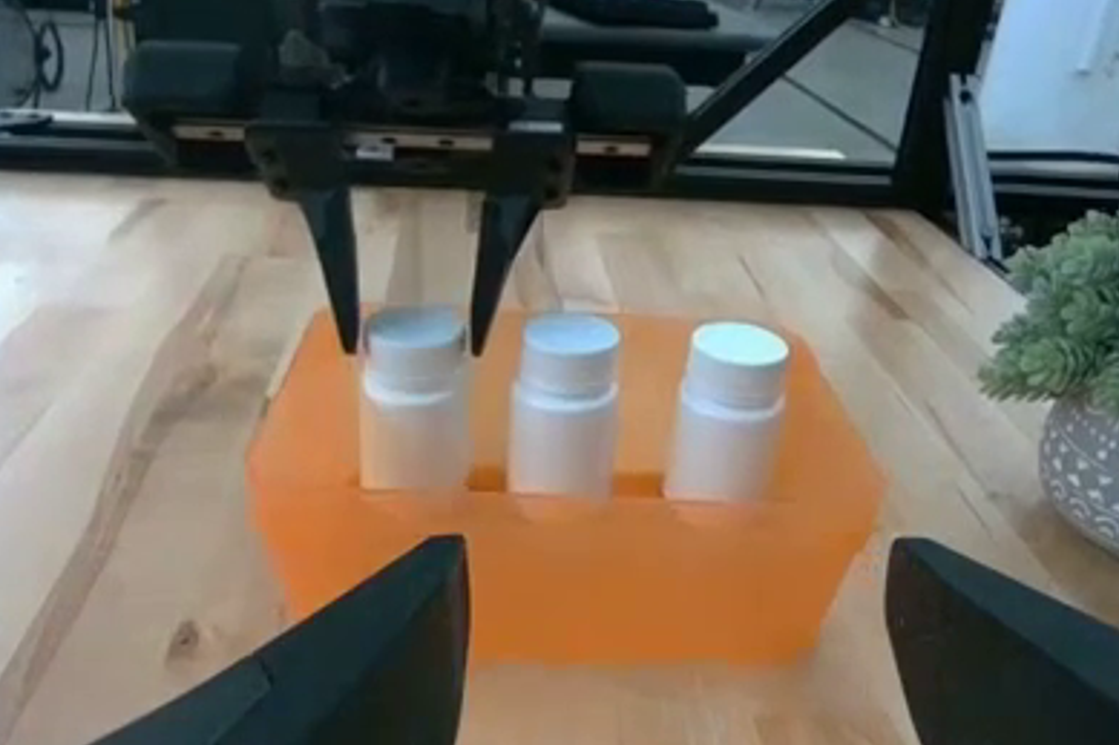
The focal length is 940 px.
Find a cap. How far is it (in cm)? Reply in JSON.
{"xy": [740, 352], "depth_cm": 31.4}
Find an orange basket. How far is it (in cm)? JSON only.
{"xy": [637, 579], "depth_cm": 28.1}
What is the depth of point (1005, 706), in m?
0.081
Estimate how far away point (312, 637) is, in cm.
7.8
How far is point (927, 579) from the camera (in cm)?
9.5
